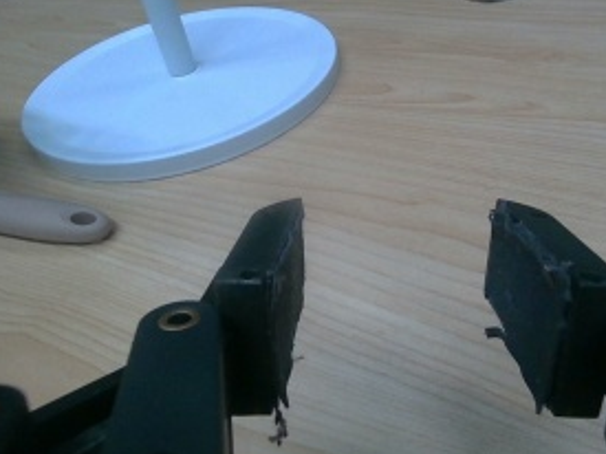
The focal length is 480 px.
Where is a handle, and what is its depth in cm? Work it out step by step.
Position in the image: (36, 219)
Edges: (3, 233), (8, 194)
Apparent span = √((8 − 3)² + (233 − 194)²) = 39 px
True span ≈ 1.9 cm
Distance from the camera = focal length × true span / apparent span = 480 × 1.9 / 39 = 23.4 cm
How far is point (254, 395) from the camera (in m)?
0.08
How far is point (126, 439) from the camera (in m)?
0.05
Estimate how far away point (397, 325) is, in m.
0.17
